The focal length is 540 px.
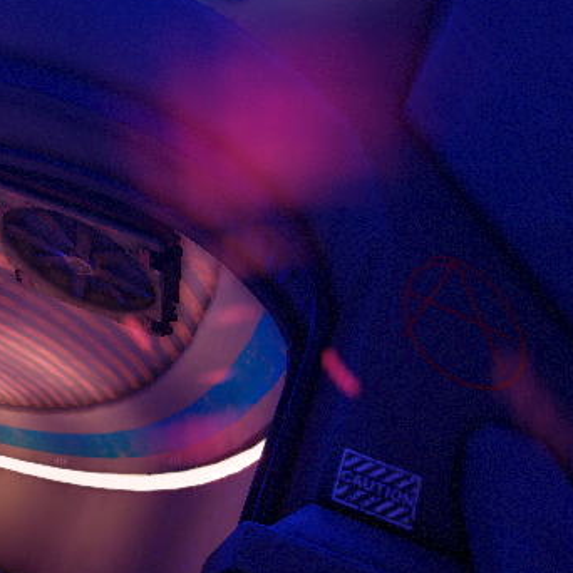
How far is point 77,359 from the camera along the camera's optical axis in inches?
1005

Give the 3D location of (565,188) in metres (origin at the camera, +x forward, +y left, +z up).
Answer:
(6.93, -3.23, 1.09)

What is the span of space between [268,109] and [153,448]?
20135 millimetres

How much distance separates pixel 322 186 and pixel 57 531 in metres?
29.4

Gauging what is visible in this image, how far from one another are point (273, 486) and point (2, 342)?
2389 cm

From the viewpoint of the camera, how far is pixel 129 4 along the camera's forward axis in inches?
397

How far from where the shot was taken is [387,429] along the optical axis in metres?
6.11

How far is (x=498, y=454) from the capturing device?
578cm

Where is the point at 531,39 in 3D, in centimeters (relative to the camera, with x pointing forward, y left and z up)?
(681, -271, 272)

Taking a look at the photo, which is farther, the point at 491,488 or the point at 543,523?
the point at 491,488

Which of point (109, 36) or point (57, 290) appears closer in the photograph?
point (109, 36)

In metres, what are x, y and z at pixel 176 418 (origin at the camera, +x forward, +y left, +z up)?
(22.69, 4.88, -5.86)

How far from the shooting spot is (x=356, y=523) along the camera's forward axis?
212 inches

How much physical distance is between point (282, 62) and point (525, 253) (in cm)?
478

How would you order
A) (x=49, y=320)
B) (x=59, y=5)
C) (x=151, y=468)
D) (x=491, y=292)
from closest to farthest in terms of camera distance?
(x=491, y=292) < (x=59, y=5) < (x=49, y=320) < (x=151, y=468)

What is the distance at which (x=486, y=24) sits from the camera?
7258mm

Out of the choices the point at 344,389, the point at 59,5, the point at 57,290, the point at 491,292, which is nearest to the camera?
the point at 344,389

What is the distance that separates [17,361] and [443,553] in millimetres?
28923

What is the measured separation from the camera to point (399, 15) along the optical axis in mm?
10361

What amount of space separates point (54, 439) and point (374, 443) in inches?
1323

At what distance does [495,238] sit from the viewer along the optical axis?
26.2ft

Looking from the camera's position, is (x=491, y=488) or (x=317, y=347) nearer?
(x=491, y=488)

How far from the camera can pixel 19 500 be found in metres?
33.6
